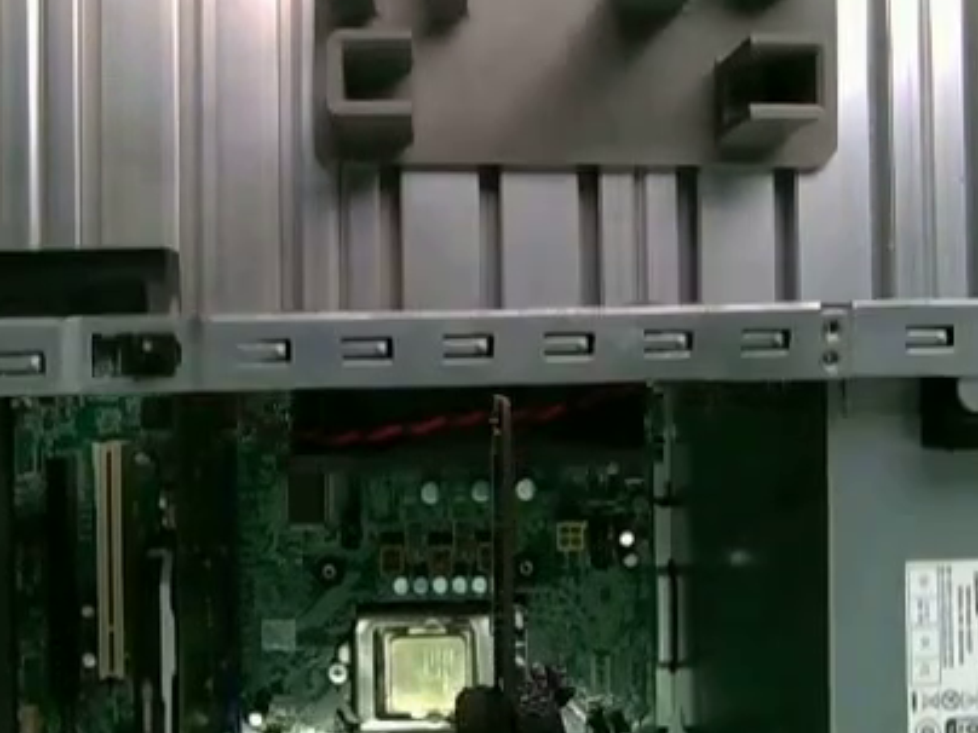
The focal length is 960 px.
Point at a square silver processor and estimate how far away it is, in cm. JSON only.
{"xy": [422, 668], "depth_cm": 36.1}
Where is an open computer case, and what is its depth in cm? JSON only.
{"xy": [400, 347], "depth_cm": 21.0}
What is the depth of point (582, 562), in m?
0.370
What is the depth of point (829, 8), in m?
0.381
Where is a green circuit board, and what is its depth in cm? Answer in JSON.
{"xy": [608, 560], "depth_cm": 36.9}
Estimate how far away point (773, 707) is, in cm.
26.7
